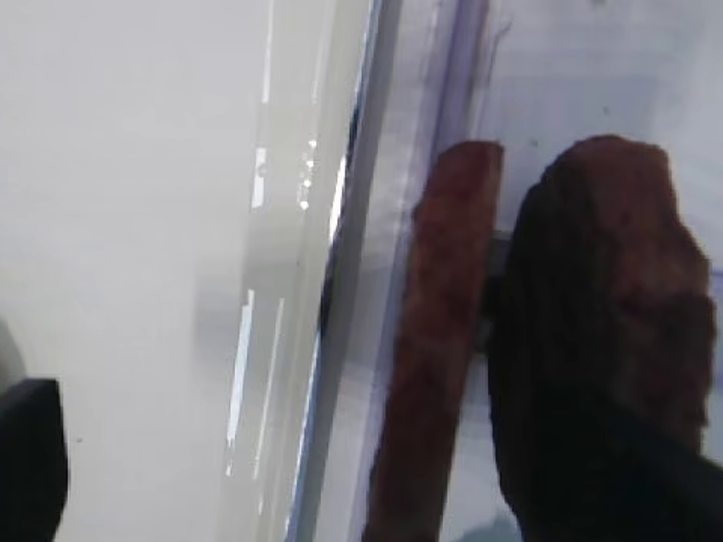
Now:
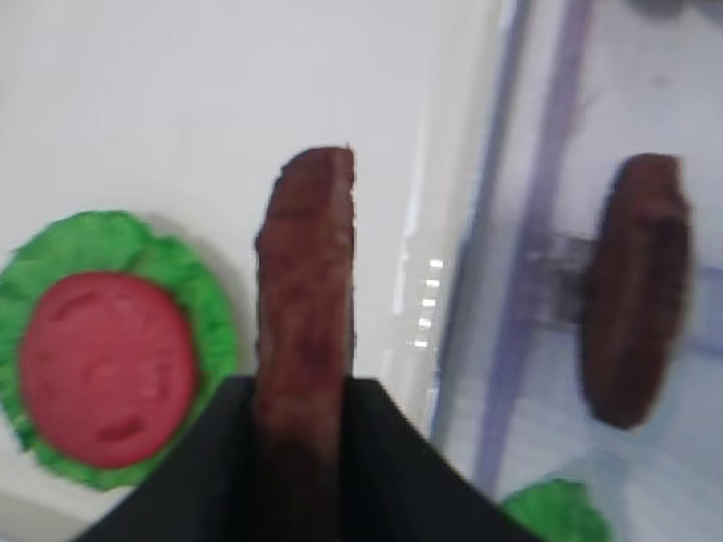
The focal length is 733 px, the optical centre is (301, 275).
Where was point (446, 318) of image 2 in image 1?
[311, 358]
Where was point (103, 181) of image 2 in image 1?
out of view
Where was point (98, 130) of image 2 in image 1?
out of view
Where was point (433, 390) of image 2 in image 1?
[302, 456]
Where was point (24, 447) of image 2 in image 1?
out of view
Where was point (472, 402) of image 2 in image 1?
[356, 464]
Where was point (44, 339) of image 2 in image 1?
out of view
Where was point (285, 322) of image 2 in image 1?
moved
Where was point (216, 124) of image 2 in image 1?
out of view
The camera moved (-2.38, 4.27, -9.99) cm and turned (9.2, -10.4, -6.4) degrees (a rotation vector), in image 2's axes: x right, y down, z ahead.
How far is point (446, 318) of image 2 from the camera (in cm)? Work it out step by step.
Same point in image 1: (311, 358)
Lens distortion: small
Corrected for the turn = (311, 358) rotated by (-9.2, 10.4, 6.4) degrees = (432, 492)
Parallax in y = 492 - 318 = 174 px
Pixels from centre = 492 - 275 = 217 px
Depth = (focal length × move down - pixels from centre × move ahead) / parallax = (733 × 4.27 - 217 × (-9.99)) / 174 = (3129.91 - (-2167.83)) / 174 = 5297.74 / 174 = 30.4 cm
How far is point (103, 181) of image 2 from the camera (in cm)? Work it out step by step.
Same point in image 1: out of view, so can't triangulate
Estimated depth ≈ 33.8 cm
